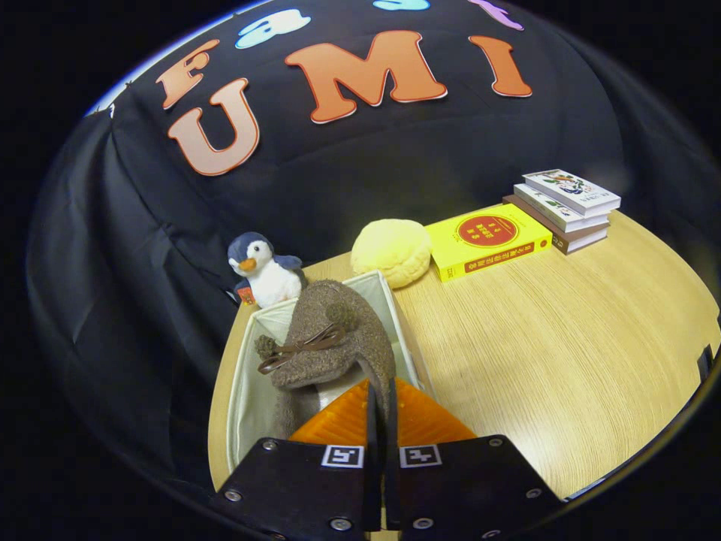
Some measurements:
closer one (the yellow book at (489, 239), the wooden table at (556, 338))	the wooden table
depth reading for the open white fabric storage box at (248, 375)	23.1 centimetres
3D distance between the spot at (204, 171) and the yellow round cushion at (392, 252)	64.8 centimetres
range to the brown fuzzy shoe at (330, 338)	15.2 centimetres
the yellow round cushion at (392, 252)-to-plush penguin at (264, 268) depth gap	9.3 centimetres
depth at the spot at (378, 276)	28.7 centimetres
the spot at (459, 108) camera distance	47.5 centimetres
